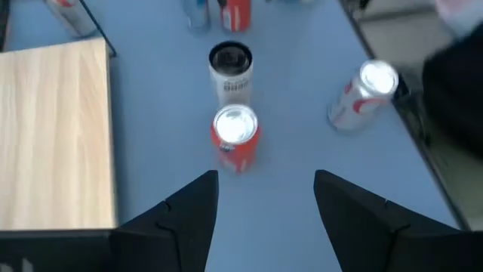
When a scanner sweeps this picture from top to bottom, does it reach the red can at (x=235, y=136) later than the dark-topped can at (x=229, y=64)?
Yes.
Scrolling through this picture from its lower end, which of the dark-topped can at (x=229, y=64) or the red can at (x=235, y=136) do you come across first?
The red can.
